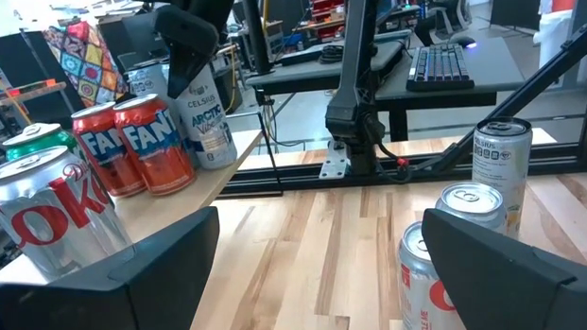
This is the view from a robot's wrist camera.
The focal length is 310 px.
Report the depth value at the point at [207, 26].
Its depth is about 30.7cm.

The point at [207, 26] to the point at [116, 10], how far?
Roughly 506.7cm.

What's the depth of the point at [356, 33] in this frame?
The point at [356, 33] sits about 50.7cm away.

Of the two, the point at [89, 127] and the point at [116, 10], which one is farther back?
It's the point at [116, 10].

